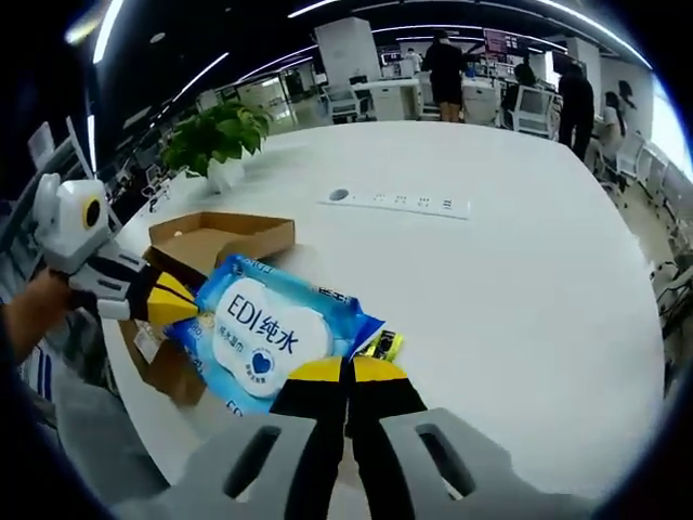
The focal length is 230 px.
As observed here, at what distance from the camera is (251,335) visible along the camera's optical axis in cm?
14.6

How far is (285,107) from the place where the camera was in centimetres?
482.1

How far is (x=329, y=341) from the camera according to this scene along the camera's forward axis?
0.422ft

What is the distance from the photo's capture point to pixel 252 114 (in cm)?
56.8

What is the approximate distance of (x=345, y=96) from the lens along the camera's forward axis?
261.0cm

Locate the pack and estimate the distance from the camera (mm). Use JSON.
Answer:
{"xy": [266, 330], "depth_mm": 144}

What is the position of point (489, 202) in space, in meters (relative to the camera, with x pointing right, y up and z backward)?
(0.254, 0.097, -0.341)

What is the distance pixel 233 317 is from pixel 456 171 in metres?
0.482

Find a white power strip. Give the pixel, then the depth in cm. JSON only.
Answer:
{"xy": [394, 199], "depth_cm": 40.0}

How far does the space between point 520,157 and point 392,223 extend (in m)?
0.454

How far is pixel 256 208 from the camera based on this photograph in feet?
1.647

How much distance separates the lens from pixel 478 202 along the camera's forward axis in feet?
1.140

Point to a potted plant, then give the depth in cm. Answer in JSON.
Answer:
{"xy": [223, 130], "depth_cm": 47.8}

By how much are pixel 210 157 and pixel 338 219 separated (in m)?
0.463

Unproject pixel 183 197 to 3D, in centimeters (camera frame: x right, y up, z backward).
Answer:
(-73.4, 26.2, -80.7)

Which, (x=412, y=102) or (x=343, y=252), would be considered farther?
(x=412, y=102)

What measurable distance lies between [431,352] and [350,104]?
3294mm

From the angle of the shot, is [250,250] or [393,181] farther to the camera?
[393,181]

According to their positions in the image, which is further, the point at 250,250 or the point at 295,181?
the point at 295,181

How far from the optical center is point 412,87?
2.320m
